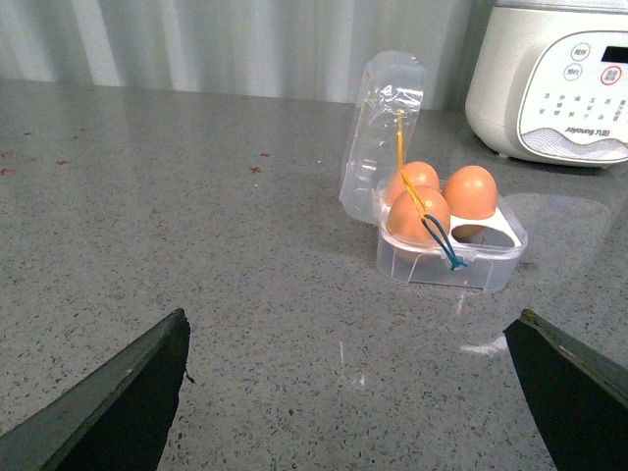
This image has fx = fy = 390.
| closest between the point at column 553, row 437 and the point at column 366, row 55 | The point at column 553, row 437 |
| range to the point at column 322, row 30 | 667 mm |
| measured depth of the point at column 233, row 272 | 272 mm |
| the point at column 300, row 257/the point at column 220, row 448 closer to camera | The point at column 220, row 448 |
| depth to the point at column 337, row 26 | 662 mm |
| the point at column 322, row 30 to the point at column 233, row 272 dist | 554 mm |
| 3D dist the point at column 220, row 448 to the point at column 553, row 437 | 134 mm |
